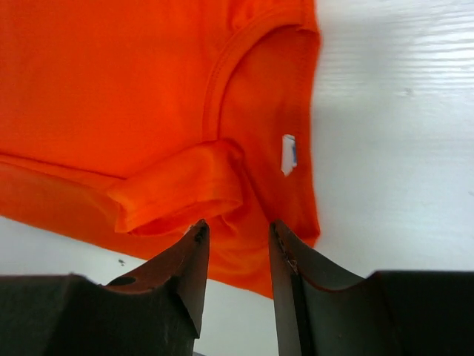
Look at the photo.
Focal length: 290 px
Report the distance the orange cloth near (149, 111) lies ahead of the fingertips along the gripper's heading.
0.135 meters

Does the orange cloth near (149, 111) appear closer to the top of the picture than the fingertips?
yes

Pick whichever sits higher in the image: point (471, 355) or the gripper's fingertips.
the gripper's fingertips

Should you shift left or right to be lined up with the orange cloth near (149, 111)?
left

